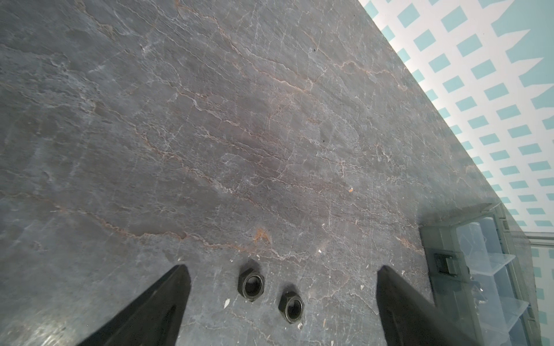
Compute the depth of the spot at (362,35) in camera coordinates. In centimetres, please. Just the number.
=> 36.1
Tell me the distance between the camera and the spot at (79,107). In centimetres, please. Just the number.
=> 14.4
How do the spot at (146,236) and the spot at (164,116) compare, which is closer to the camera?
=> spot at (146,236)
Find the difference in distance from the camera, the spot at (203,27) versus the spot at (94,122). In centimetres, please. Just the number.
=> 6.0
